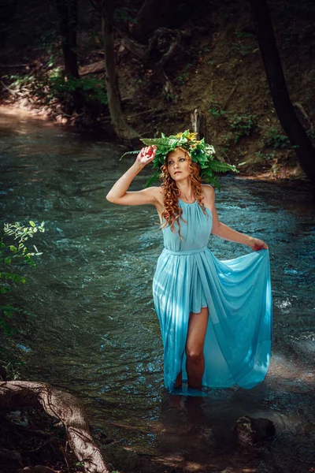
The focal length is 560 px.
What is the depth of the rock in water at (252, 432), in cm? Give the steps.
Edge pixels: (234, 430), (275, 430)
Real size ~ 32.1 cm
Size in pixels = 275 - 234 = 41 px
Distance = focal length * real size / size in pixels = 560 * 32.1 / 41 = 438.4 cm
